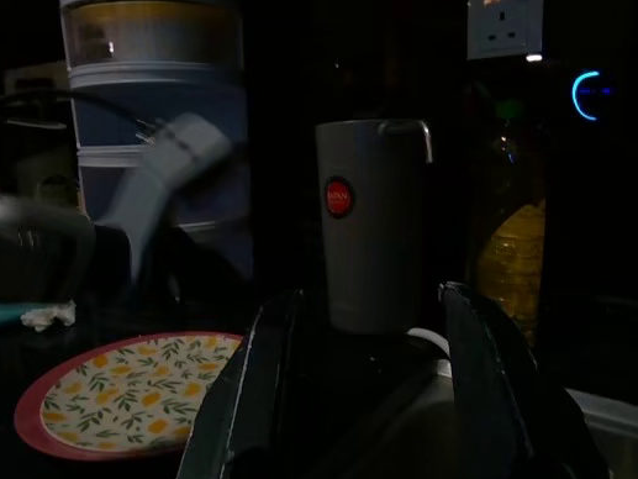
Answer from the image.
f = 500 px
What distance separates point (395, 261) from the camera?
Point (395, 261) is at a depth of 54.2 cm.
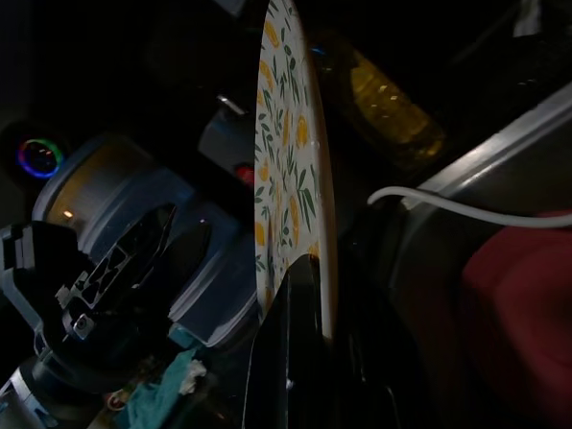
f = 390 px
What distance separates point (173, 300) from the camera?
Point (173, 300) is at a depth of 24.8 cm.
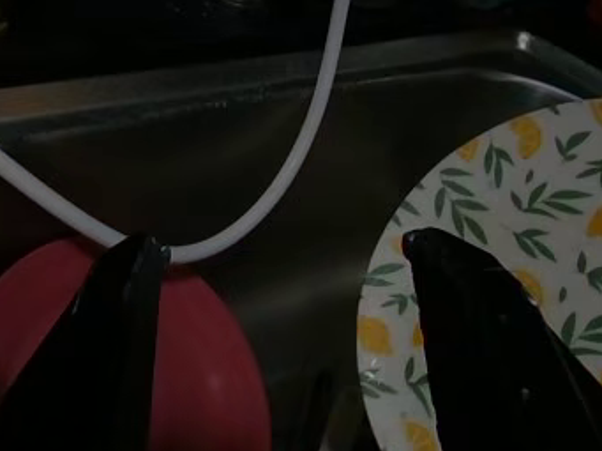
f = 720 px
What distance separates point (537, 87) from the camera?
Point (537, 87) is at a depth of 57.4 cm.
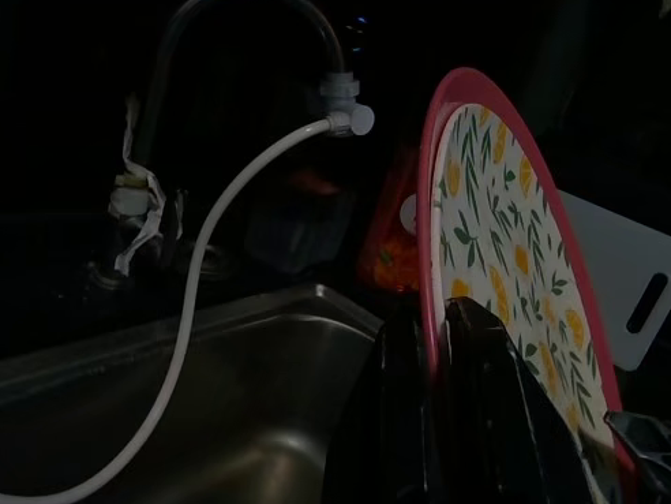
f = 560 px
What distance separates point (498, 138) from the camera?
Point (498, 138) is at a depth of 19.5 cm.
